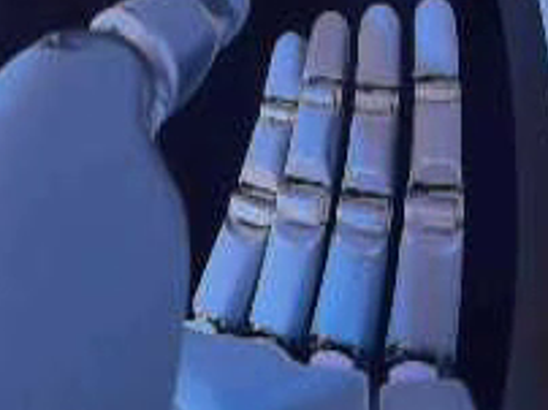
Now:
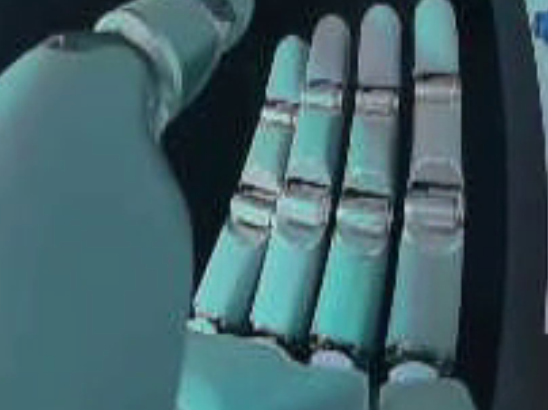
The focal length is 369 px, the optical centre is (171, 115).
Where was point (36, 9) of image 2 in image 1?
out of view
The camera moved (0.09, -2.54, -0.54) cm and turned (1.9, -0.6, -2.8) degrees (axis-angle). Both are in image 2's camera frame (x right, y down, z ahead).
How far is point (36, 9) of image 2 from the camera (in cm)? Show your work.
Match in image 1: out of view, so can't triangulate
Estimated depth ≈ 99.0 cm
